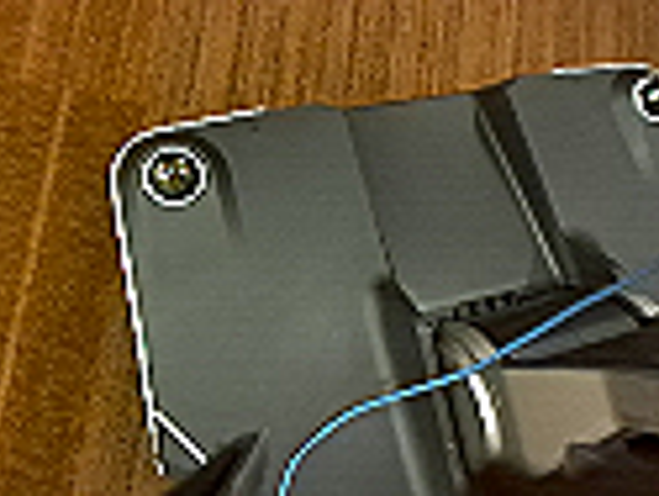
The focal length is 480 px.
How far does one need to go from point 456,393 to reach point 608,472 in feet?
0.402

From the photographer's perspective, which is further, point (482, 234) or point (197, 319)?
point (482, 234)

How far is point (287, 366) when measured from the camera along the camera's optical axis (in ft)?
1.317

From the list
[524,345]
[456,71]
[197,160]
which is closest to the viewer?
[524,345]

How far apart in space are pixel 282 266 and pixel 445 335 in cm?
15.2

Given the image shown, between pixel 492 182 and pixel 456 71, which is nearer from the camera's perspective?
pixel 492 182

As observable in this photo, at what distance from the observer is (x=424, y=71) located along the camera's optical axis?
801 millimetres

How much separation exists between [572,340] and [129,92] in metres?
0.653

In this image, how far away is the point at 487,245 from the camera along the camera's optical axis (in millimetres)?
493

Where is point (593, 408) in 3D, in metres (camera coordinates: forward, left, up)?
(0.268, -0.150, -0.091)

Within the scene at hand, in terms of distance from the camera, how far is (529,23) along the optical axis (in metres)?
0.857

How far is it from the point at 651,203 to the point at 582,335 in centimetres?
26.3

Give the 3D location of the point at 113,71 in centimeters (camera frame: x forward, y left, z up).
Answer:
(69.9, 31.4, 25.7)

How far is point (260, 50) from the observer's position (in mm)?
734

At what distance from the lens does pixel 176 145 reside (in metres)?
0.429

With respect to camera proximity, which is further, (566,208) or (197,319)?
(566,208)

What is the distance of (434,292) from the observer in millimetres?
464

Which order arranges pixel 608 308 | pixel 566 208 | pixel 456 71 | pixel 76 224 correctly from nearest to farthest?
pixel 608 308 → pixel 566 208 → pixel 76 224 → pixel 456 71

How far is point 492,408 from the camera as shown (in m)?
0.329

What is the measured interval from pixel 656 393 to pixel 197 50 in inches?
27.19

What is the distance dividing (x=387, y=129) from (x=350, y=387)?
282mm

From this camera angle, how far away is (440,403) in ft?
1.212

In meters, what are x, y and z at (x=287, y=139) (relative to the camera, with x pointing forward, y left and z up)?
(0.457, 0.040, 0.103)
